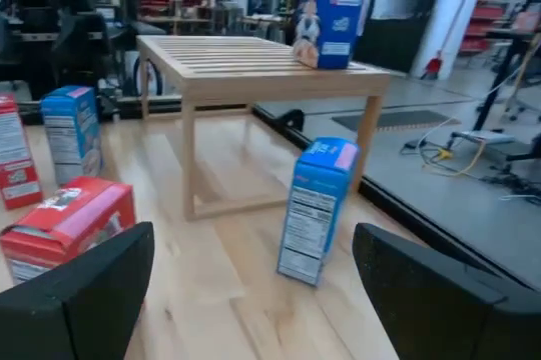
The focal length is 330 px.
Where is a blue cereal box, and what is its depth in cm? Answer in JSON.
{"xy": [325, 165], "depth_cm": 26.1}
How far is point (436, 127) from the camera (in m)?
3.914
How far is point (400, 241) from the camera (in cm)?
8.9
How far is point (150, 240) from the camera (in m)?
0.105
